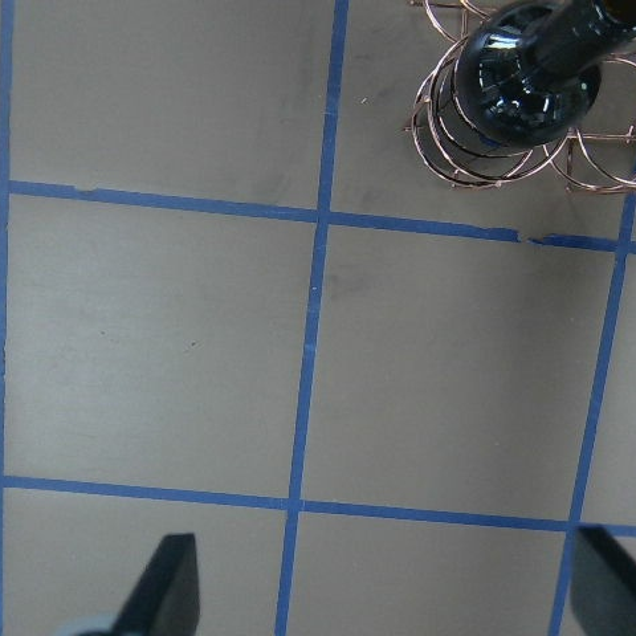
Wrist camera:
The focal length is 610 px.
I need to center on the bottle near (526,69). Shift left or right? Answer in a sentence.
The answer is right.
Compute the distance along the gripper's forward axis from the finger tips to the bottle near (526,69). Tell me briefly.
13.6 centimetres in the pointing direction.
